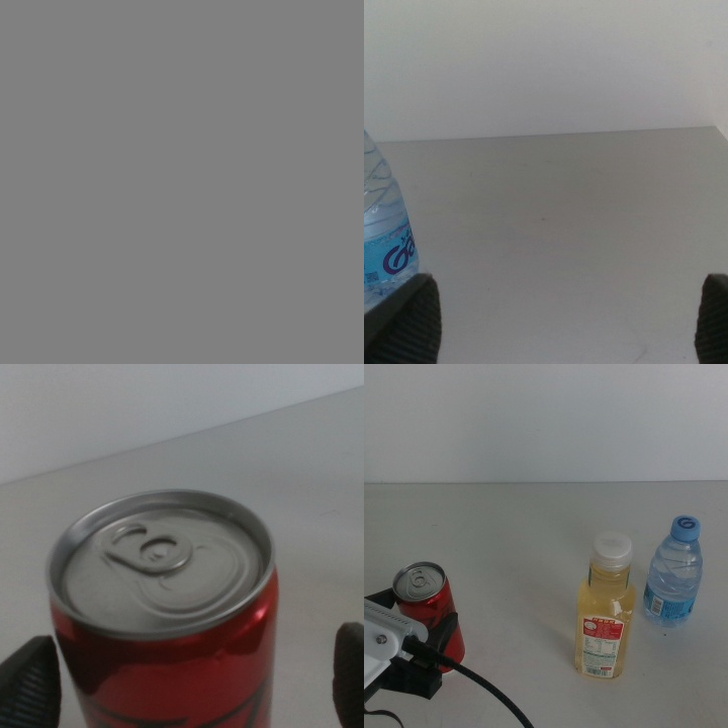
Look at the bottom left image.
- In camera terms, does the TCP go up or down to point at the can seen at x=163, y=616?
- up
- i need the depth for the can seen at x=163, y=616
- 97 mm
- Which way, and how far, should the hand shift sideways to be centered on the can seen at x=163, y=616?
- 8 mm left
